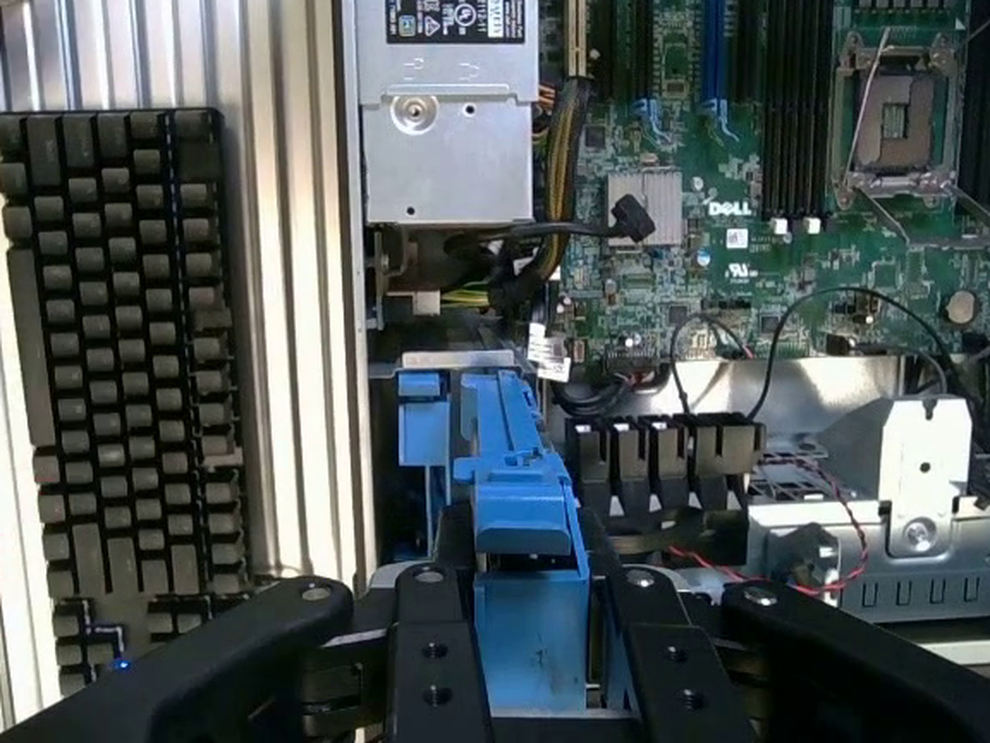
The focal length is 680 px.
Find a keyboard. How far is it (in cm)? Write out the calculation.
Location: (114, 208)
Opposite edges: (27, 404), (233, 381)
Size in pixels = √((233 − 27)² + (404 − 381)²) = 207 px
Real size ≈ 12.0 cm
Depth = focal length × real size / size in pixels = 680 × 12.0 / 207 = 39.4 cm
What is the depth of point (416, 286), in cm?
32.8
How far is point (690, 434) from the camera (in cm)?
35.3
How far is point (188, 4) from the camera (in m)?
0.393
